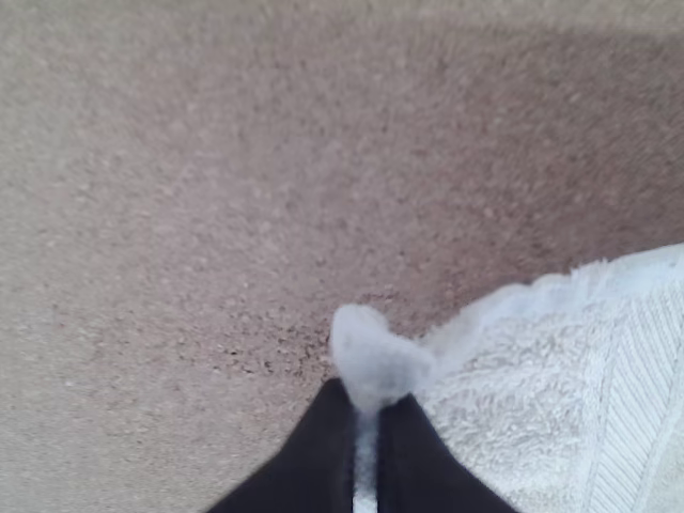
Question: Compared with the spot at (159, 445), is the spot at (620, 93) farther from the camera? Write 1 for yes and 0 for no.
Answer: 0

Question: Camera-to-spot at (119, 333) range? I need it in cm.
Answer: 12.8

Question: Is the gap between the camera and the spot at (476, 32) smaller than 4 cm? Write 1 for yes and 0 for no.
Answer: 0

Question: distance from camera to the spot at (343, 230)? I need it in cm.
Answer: 11.9

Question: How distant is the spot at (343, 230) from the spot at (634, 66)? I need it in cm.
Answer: 7.2

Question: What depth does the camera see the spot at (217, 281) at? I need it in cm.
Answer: 12.3

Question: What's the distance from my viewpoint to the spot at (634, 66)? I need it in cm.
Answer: 10.7

